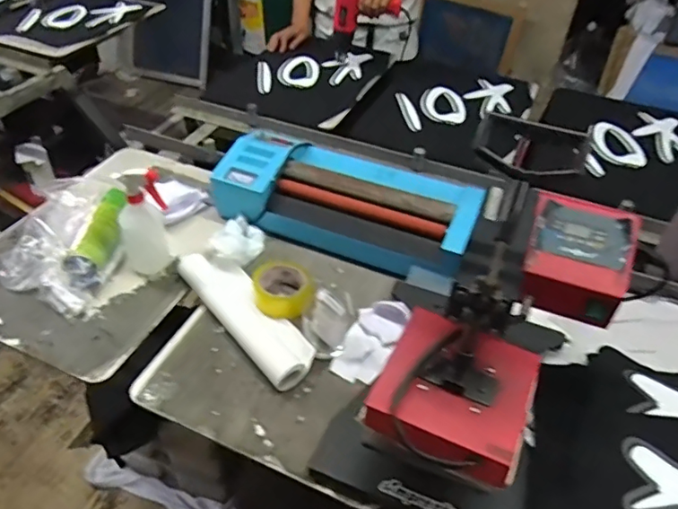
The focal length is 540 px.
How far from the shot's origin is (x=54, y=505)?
4.636 ft

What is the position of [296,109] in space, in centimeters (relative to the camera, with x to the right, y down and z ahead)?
(-12.6, -43.0, 159.4)

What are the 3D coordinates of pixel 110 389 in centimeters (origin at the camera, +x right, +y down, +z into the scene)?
(-48.4, 28.5, 113.4)

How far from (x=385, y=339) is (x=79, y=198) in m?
0.67

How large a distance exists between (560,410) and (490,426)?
0.851ft

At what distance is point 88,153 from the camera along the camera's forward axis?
2.47 m

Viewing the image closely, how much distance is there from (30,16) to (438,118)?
1429 millimetres

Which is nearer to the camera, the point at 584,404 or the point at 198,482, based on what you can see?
the point at 584,404

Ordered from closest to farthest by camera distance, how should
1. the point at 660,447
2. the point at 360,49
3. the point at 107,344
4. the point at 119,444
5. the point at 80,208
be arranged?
the point at 660,447 < the point at 107,344 < the point at 80,208 < the point at 119,444 < the point at 360,49

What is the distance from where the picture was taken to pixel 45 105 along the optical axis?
2326mm

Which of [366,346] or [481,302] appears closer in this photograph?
[481,302]

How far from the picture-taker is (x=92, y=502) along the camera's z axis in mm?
1424

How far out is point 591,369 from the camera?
2.772ft

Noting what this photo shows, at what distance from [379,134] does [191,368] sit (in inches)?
33.09

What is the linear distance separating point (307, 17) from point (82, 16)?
779 mm

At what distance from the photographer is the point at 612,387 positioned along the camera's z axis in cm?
80.6

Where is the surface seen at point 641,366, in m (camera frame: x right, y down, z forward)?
(0.485, 0.180, 0.876)

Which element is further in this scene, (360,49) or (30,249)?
(360,49)

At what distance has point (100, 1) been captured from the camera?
1957mm

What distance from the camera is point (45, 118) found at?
92.99 inches

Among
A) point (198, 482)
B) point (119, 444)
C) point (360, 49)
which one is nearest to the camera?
point (119, 444)

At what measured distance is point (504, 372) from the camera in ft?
2.08

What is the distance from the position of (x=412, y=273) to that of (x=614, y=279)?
1.295 ft
